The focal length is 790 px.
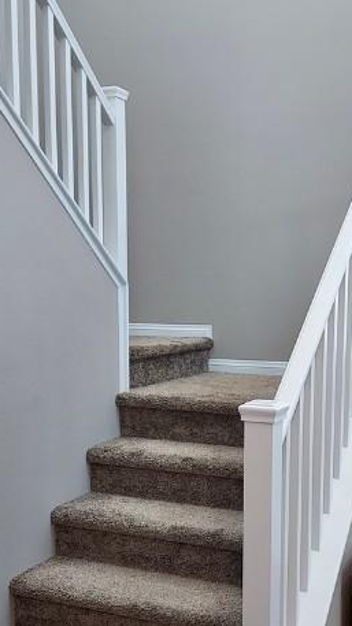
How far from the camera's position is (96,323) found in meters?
3.09

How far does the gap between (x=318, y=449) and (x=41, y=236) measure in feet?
3.98

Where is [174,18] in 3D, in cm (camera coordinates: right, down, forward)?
(0, -146, 412)

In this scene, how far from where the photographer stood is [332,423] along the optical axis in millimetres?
2331

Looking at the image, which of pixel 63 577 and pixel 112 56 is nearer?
pixel 63 577

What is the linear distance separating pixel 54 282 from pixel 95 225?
0.44 meters

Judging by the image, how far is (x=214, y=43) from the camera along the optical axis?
13.2ft

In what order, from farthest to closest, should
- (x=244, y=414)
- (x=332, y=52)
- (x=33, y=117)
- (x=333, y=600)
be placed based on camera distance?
(x=332, y=52) → (x=33, y=117) → (x=333, y=600) → (x=244, y=414)

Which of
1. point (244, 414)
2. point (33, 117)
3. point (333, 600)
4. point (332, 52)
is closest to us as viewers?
point (244, 414)

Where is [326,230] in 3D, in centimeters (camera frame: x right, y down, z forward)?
(71, -39, 378)

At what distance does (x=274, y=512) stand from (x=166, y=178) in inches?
103

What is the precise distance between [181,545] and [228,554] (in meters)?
0.17

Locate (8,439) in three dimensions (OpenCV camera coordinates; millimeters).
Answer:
(-551, 417, 2599)

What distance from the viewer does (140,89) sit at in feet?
13.9

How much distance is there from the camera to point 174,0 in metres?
4.11

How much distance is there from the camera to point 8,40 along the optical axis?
9.00 feet

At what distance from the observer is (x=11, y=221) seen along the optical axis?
2.63 meters

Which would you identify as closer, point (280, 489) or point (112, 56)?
point (280, 489)

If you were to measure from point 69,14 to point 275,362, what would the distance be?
7.13 ft

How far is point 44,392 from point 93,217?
32.0 inches

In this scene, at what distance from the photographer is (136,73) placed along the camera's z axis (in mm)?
4232

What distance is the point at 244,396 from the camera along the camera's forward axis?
3151 millimetres
